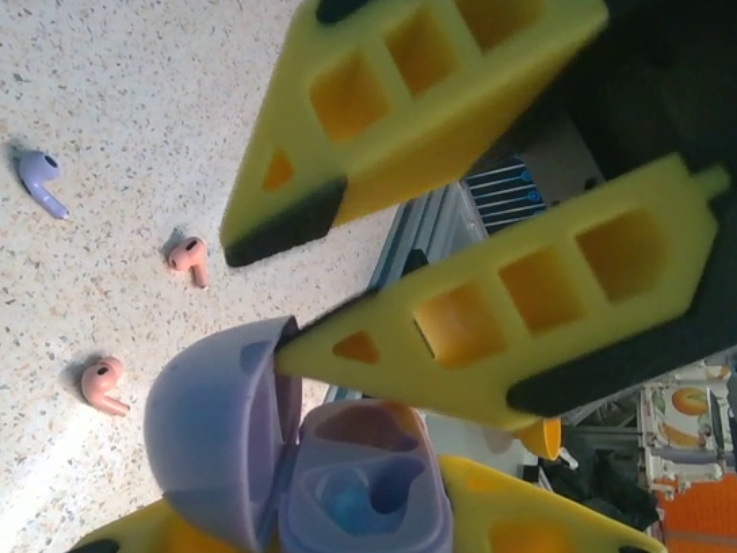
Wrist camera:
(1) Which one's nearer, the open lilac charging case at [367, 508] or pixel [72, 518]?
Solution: open lilac charging case at [367, 508]
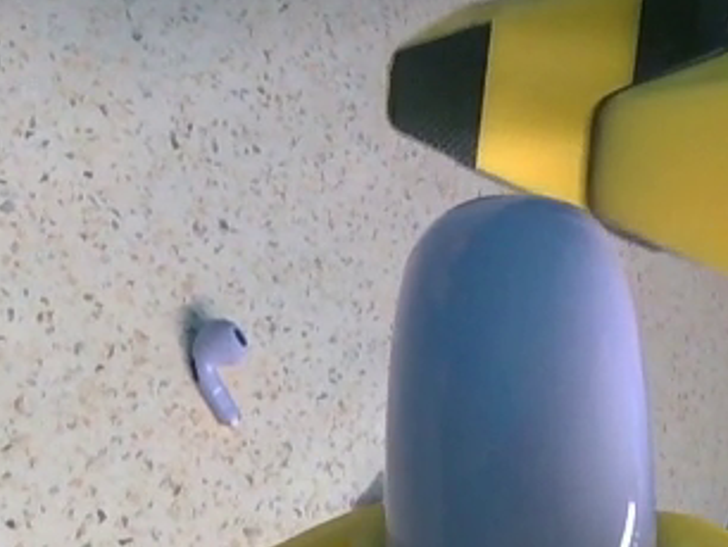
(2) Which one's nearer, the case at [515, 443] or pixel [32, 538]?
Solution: case at [515, 443]
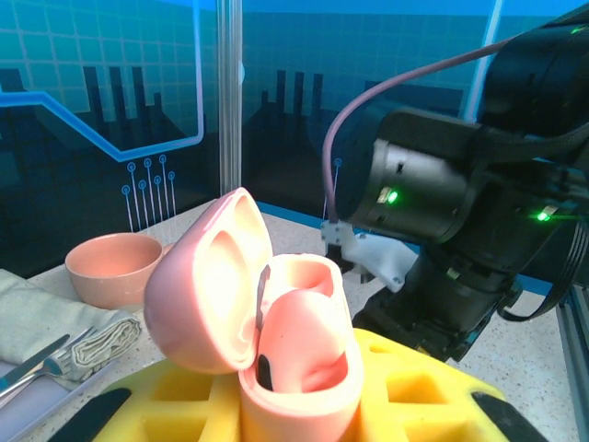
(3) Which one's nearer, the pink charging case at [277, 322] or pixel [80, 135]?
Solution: pink charging case at [277, 322]
